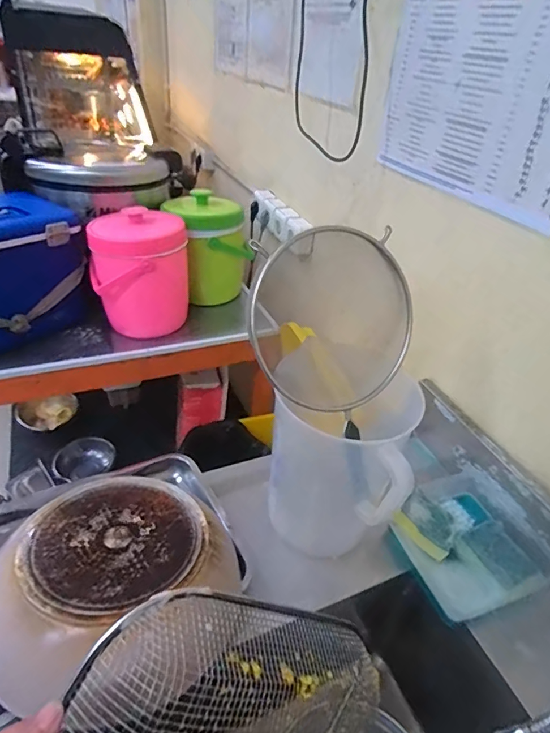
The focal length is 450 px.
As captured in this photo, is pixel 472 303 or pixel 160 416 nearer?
pixel 472 303

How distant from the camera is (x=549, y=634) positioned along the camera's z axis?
63.1cm

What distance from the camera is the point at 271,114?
4.328 ft

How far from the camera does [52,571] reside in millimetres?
487

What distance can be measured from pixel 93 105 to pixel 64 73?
0.515 feet

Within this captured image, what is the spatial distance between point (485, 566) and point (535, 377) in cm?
29.1

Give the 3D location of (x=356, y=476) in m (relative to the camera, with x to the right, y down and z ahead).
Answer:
(0.107, 0.143, 0.595)

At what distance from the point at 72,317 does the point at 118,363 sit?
0.507 ft

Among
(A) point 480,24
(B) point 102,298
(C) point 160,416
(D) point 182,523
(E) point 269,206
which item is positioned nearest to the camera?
(D) point 182,523

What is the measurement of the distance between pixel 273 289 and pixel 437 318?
0.55 m

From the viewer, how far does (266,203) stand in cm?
129.3

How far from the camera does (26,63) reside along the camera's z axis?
1465 millimetres

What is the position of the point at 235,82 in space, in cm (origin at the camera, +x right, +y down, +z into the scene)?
(-12.4, -90.0, 142.4)

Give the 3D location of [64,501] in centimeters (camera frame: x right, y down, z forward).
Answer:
(-26.2, 16.8, 57.3)

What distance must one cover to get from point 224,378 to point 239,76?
36.27 inches

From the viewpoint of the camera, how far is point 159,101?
2.01m

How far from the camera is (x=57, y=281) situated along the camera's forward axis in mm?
1018

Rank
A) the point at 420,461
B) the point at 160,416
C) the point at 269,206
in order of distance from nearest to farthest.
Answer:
the point at 420,461, the point at 269,206, the point at 160,416

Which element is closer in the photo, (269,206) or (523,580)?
(523,580)

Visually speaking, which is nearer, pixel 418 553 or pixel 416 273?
pixel 418 553

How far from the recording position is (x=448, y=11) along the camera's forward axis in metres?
0.67

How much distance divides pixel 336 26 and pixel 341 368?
2.374ft

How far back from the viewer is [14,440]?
1.64 m
